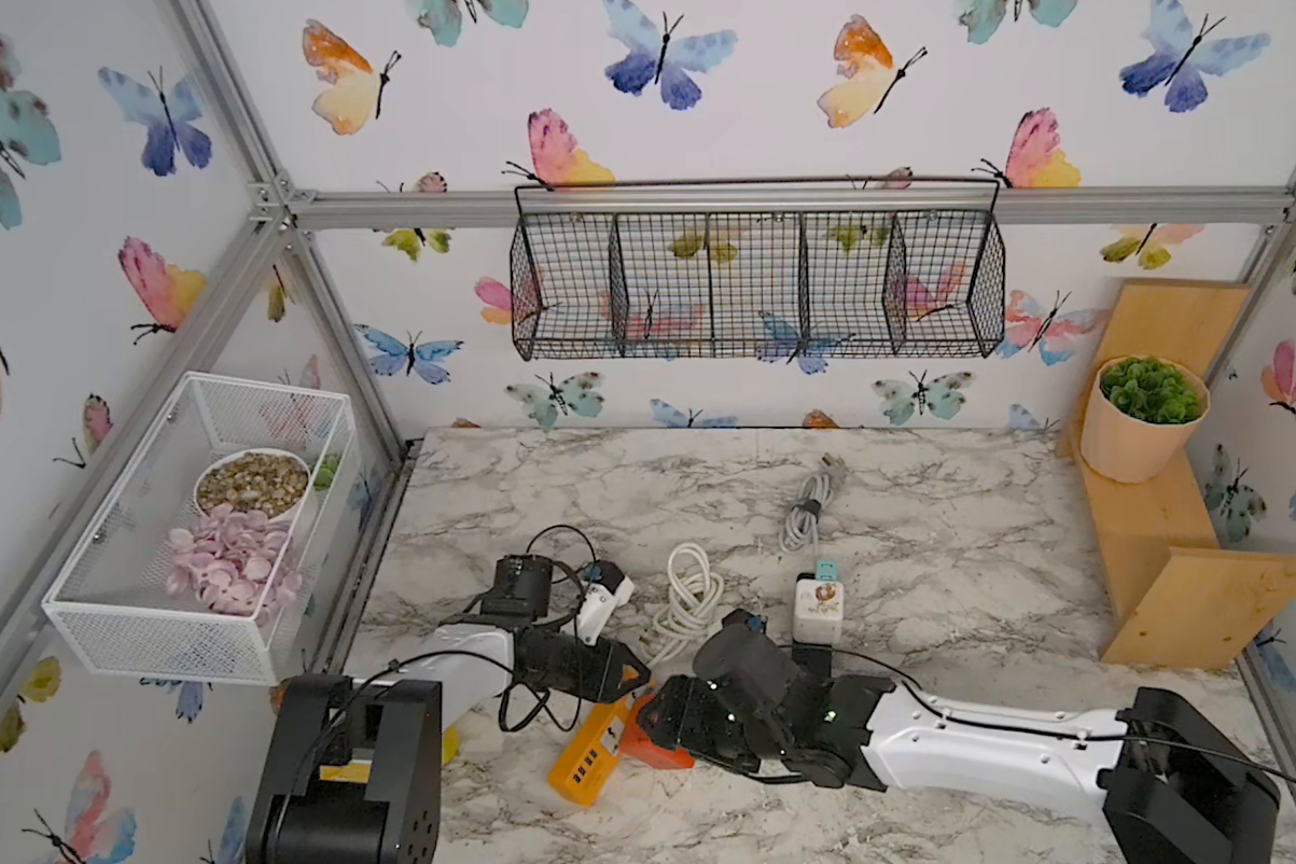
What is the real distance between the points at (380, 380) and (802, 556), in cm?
65.6
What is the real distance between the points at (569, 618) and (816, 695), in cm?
30.2
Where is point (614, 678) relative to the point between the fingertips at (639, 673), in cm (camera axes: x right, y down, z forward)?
-1.6, -1.0, -8.0
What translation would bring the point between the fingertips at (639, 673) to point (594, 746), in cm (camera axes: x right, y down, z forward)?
-3.9, 6.4, -7.6
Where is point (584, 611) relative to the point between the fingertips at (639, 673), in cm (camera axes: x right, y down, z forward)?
-4.8, -8.2, -8.4
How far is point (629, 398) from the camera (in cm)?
123.7
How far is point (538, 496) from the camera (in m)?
1.172
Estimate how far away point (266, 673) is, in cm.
66.3
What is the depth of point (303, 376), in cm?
104.1
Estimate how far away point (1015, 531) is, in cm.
113.3
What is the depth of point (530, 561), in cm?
79.7
